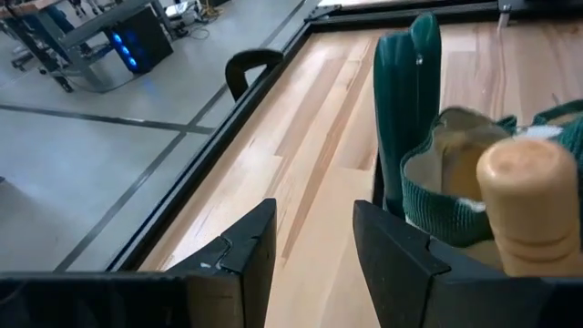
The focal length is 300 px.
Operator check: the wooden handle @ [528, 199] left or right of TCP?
right
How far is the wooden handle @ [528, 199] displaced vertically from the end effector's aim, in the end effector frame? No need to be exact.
1 inch up
